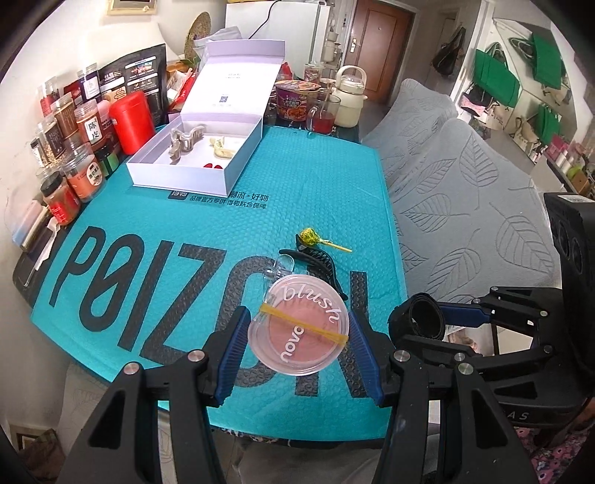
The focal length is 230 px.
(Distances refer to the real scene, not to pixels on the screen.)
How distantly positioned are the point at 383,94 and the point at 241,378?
4365 millimetres

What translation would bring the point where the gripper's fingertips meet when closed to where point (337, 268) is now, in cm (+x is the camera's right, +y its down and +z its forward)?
(5.9, -1.1, 18.8)

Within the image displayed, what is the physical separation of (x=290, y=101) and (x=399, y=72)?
361.3 centimetres

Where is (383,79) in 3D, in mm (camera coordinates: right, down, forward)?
(1480, -2925, 2860)

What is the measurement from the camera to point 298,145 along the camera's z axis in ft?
1.612

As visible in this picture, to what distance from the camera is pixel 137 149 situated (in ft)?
1.428

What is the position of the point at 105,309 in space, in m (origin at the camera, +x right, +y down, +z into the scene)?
(-0.270, 0.081, 0.231)

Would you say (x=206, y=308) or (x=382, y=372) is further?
(x=206, y=308)

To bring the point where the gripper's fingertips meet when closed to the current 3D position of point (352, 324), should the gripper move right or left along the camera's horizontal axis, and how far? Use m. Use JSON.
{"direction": "right", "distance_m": 0.029}

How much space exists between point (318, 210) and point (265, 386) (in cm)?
27.9

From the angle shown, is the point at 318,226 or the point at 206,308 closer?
the point at 206,308

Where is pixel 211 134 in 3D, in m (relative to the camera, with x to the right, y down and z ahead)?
(-0.214, -0.296, 0.493)

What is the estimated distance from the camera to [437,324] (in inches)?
5.63

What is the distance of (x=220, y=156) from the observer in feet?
1.430

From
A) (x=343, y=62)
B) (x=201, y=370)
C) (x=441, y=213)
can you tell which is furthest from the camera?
(x=343, y=62)

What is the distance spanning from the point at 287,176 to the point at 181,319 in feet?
1.029

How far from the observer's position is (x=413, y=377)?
0.209 feet

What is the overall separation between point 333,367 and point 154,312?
0.765 feet

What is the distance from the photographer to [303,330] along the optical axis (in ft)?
0.375

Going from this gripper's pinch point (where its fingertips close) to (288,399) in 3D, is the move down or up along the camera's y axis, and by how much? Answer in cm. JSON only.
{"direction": "down", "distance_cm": 12.5}

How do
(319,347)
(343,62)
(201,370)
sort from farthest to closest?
1. (343,62)
2. (319,347)
3. (201,370)

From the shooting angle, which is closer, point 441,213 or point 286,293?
point 286,293

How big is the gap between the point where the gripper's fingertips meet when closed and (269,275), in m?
0.174

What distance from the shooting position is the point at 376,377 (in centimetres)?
7.1

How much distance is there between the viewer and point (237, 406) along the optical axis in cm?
19.9

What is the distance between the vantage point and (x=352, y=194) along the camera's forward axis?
41.3 cm

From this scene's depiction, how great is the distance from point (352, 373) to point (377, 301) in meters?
0.105
